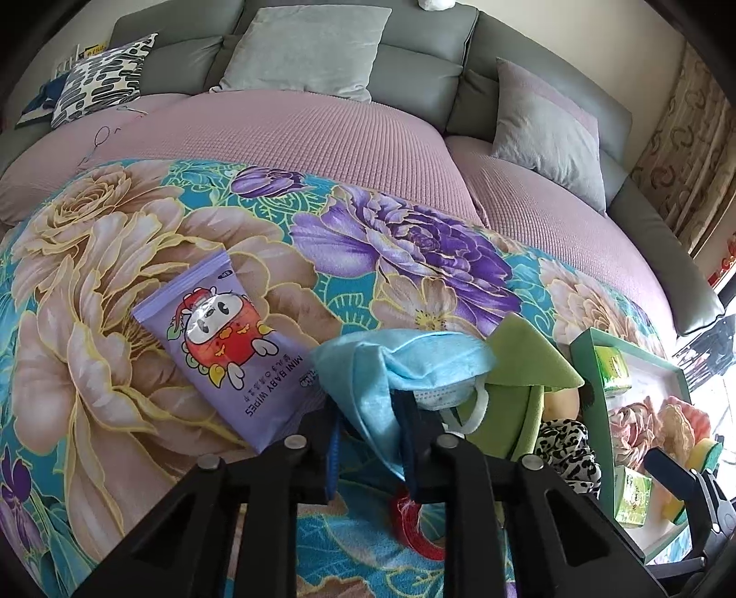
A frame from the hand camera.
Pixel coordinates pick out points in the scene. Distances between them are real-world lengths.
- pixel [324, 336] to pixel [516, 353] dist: 4.2 in
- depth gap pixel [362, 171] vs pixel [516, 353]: 6.9 in
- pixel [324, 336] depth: 6.5 in
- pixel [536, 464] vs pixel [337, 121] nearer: pixel [536, 464]
